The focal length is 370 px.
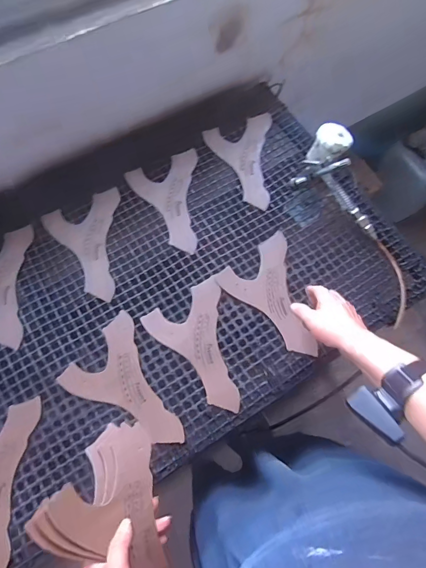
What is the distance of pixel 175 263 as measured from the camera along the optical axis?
0.714m

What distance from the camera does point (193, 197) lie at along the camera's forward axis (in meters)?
0.767

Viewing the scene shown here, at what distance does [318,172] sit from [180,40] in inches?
15.12

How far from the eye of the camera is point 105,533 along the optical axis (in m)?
0.428

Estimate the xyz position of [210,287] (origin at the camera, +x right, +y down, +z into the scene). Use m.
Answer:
(-0.005, 0.007, 0.693)

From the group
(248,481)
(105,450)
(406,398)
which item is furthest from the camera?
(248,481)

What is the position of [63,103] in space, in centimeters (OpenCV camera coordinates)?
(-31.3, -37.7, 77.0)

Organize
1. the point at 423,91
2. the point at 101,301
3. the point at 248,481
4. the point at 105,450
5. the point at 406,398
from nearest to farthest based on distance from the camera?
the point at 406,398 < the point at 105,450 < the point at 248,481 < the point at 101,301 < the point at 423,91

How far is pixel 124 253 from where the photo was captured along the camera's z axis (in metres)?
0.718

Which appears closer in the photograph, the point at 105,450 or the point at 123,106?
the point at 105,450

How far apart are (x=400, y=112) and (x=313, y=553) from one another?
1.524 m

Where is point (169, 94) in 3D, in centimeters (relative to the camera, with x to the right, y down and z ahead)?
(-9.6, -41.8, 81.1)

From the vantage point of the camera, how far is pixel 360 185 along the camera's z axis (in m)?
1.268

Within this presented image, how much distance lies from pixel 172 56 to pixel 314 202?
41.9cm

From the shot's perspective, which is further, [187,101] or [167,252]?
[187,101]

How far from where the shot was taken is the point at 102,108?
79.9 centimetres

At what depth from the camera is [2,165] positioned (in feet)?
2.569

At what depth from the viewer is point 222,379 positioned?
632 mm

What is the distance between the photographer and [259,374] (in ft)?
2.103

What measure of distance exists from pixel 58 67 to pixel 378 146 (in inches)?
47.24

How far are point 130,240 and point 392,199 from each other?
118.4cm

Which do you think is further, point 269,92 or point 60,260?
point 269,92

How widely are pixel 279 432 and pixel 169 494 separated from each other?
43.7 cm
